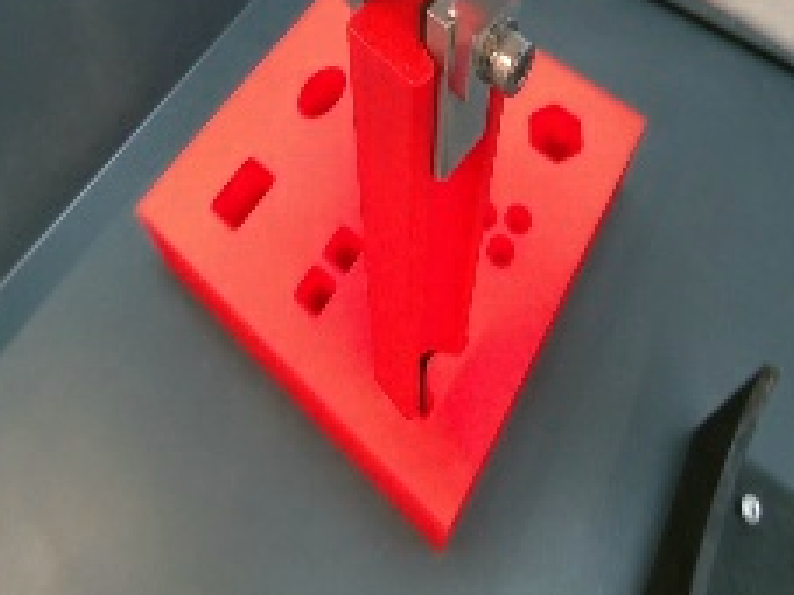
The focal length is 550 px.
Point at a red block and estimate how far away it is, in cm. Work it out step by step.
Position in the image: (257, 215)
Edge pixels: (271, 55), (541, 334)
Size in the image = √((541 - 271)² + (334 - 55)²) = 388 px
Real size ≈ 22.4 cm
Distance = focal length × real size / size in the image = 550 × 22.4 / 388 = 31.8 cm
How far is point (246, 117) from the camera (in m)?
0.35
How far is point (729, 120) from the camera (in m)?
0.40
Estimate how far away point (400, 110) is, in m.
0.13
